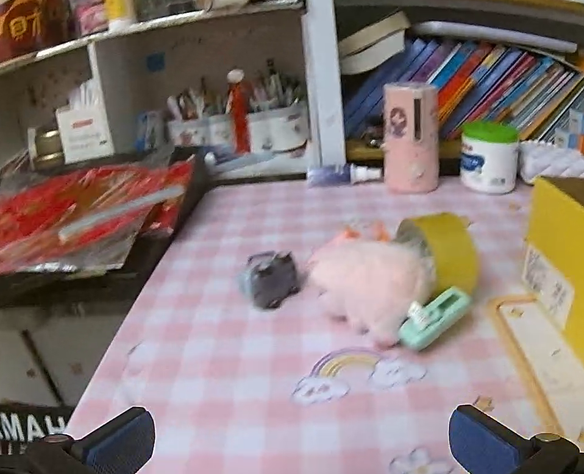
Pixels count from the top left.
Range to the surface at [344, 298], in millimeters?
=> It's 371 millimeters away.
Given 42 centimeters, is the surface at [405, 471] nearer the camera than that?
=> Yes.
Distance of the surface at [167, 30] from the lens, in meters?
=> Maybe 0.94 meters.
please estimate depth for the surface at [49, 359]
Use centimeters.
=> Looks like 108 centimeters.
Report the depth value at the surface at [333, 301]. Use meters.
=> I'd say 0.38 meters.
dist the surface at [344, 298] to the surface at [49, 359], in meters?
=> ~1.04 meters
